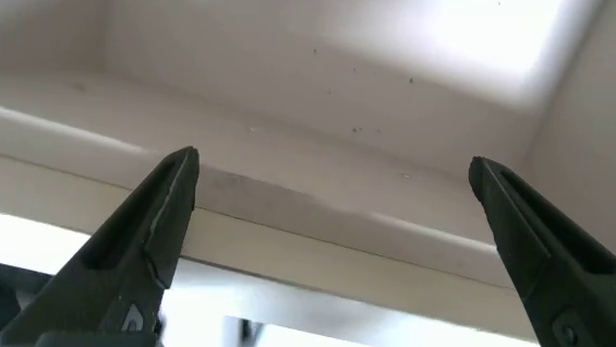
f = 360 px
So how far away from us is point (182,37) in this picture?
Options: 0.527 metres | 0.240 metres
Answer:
0.240 metres
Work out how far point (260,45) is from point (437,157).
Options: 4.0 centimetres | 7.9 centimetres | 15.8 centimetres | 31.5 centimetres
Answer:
15.8 centimetres
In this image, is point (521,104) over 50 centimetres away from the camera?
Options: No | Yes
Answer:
No
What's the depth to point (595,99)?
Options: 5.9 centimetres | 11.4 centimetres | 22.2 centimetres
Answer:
22.2 centimetres
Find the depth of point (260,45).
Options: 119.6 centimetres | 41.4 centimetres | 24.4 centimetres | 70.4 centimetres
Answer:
24.4 centimetres
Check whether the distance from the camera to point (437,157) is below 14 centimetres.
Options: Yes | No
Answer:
No
